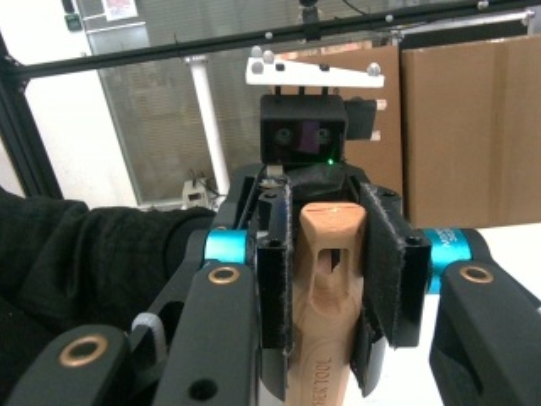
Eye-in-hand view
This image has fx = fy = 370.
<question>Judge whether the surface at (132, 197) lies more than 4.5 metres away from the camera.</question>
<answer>No</answer>
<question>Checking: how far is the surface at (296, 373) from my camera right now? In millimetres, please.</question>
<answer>118 millimetres</answer>
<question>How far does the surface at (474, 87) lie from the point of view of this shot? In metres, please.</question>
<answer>1.527 metres</answer>
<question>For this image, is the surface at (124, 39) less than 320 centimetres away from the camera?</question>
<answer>Yes</answer>
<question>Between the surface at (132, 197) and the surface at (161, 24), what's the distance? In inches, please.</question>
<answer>47.2 inches</answer>
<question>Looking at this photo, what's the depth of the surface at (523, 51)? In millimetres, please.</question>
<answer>1486 millimetres</answer>
